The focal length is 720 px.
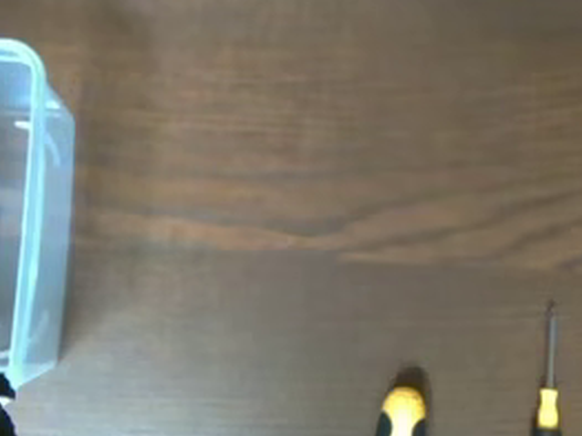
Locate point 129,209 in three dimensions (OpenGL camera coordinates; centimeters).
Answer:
(-10.1, 0.6, -46.5)

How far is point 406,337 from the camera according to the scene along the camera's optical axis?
0.45 metres

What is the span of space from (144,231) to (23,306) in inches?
4.40

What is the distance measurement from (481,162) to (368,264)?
0.332 ft

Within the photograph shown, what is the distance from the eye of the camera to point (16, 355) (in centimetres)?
37.0

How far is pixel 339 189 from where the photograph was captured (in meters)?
0.47

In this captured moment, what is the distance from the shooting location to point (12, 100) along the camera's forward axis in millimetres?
462

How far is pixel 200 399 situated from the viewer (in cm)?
44.9

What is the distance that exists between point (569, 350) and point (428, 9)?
24.5 cm

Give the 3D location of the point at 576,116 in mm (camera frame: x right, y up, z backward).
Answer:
(194, 69, -471)

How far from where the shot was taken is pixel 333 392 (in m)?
0.45

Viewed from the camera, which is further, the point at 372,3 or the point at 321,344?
the point at 372,3

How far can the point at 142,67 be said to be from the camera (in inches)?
18.78

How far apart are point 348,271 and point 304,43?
155 millimetres

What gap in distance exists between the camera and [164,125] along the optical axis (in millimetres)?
472

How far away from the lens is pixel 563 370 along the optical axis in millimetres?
448

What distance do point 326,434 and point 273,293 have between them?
0.302 ft

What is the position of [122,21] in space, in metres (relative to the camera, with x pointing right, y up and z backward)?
(-0.110, 0.131, -0.481)

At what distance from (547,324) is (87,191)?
0.30 meters
